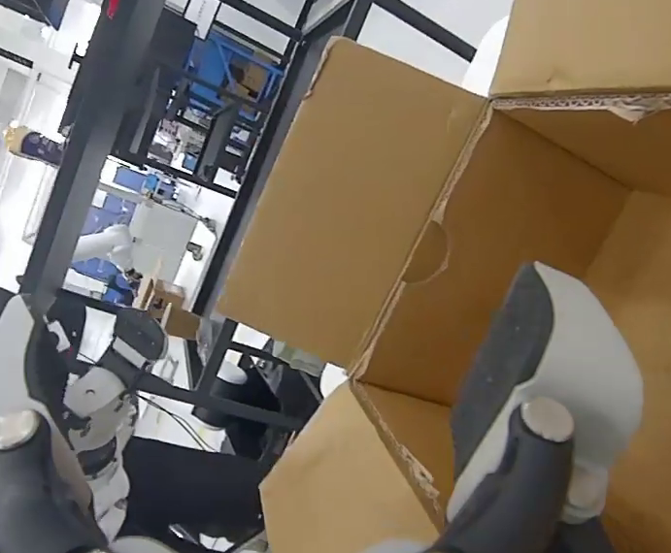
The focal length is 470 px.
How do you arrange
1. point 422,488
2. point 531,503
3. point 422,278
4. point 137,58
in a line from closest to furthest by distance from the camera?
point 531,503, point 422,488, point 422,278, point 137,58

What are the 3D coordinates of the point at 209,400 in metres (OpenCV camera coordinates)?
(-0.217, 0.216, 0.787)

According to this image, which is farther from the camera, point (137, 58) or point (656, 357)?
point (137, 58)

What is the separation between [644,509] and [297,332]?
0.838ft

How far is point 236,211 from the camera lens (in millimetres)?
1021

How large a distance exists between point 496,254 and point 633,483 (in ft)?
0.571

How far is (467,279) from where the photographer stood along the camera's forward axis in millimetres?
376

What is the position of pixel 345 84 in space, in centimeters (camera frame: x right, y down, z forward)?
(0.5, -13.2, 32.8)

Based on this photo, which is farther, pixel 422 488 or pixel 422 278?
pixel 422 278

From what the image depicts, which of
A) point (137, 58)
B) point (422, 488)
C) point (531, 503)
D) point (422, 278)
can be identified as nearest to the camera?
point (531, 503)

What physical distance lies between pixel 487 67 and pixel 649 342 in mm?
430

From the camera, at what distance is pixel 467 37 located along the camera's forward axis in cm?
173.6

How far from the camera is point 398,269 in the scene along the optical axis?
0.366m

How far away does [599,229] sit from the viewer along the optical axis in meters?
0.401

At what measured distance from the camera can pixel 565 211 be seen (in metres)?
0.381

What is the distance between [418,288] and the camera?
0.367m

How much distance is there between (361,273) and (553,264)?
0.526 ft

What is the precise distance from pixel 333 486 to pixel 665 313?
260 mm

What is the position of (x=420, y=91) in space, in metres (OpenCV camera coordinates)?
(0.059, -0.127, 0.333)

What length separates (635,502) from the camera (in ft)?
1.068

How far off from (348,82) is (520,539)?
1.014ft

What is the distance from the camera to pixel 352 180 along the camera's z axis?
1.137 feet

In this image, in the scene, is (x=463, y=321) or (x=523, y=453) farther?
(x=463, y=321)
